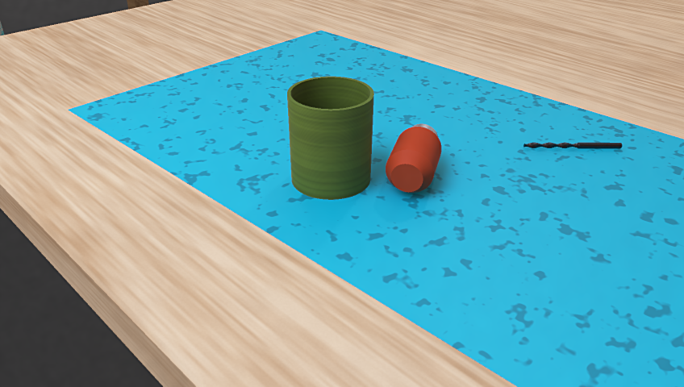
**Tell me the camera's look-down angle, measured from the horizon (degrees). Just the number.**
32

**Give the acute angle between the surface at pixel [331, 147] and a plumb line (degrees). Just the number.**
0

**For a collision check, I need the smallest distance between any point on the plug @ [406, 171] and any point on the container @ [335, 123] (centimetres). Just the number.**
1

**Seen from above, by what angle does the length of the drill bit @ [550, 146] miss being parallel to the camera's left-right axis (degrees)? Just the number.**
0

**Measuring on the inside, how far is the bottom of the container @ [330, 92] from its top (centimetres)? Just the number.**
5

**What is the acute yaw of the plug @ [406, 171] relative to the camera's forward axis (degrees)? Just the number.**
16

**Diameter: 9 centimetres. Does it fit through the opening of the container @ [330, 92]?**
no

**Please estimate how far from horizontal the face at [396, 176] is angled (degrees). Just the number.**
89

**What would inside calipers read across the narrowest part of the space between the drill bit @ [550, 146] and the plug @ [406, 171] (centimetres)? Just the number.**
6

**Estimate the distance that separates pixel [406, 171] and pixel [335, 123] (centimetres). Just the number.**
5

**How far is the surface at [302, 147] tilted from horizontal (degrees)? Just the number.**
90

